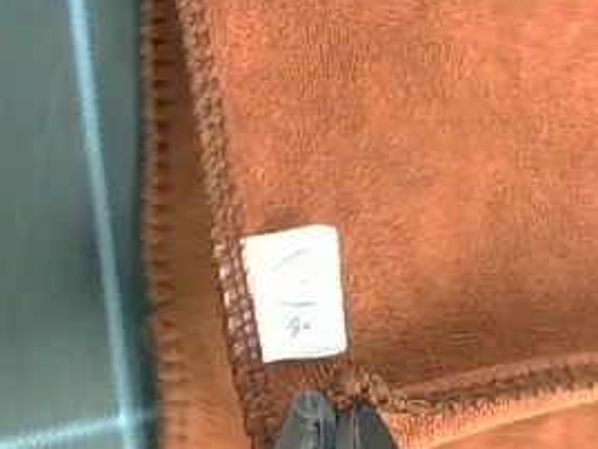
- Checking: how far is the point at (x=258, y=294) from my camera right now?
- 18.2 centimetres
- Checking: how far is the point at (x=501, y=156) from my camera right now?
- 22.1 centimetres
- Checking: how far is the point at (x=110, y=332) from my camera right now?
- 19.6 centimetres
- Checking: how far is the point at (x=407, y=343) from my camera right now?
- 20.3 centimetres
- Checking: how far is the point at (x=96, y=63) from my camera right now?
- 18.9 centimetres
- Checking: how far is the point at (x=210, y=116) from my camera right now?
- 18.5 centimetres
